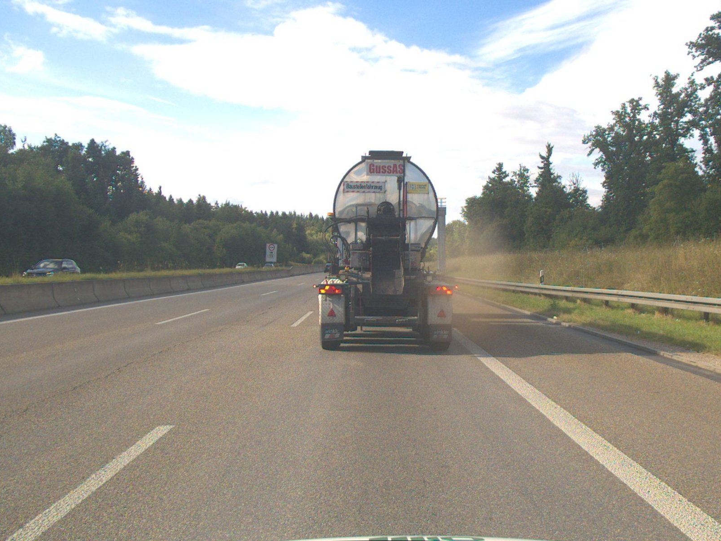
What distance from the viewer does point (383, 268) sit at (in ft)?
43.9

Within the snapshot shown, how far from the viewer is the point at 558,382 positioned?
9791mm

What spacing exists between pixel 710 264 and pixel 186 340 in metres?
16.9

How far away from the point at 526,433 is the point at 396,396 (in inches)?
83.4

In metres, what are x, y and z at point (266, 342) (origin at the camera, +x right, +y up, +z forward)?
(-1.85, -1.37, 14.53)

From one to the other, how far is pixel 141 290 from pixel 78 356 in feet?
70.3

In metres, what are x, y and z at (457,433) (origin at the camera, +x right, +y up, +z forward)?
(0.91, -1.46, 6.82)

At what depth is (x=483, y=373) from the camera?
10.4 meters

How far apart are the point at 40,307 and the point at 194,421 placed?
17.8 metres

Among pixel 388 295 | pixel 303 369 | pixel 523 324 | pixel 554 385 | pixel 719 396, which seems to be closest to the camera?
pixel 719 396

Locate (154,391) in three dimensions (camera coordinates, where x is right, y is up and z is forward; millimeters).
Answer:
(-2497, -1394, 8948)

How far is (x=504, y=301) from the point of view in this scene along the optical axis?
29900mm

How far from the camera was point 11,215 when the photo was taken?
2444 inches

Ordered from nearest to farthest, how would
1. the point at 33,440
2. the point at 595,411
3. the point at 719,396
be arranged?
the point at 33,440 < the point at 595,411 < the point at 719,396

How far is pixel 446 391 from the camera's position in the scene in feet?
29.7

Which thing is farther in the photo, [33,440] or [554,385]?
[554,385]

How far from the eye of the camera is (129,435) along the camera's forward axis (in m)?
6.68

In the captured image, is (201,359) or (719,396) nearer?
(719,396)

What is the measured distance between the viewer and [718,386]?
31.1ft

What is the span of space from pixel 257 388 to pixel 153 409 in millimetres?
1637

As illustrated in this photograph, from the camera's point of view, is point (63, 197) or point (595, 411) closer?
point (595, 411)

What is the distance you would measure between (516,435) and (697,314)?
13.5 metres

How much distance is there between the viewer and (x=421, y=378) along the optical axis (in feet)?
33.1
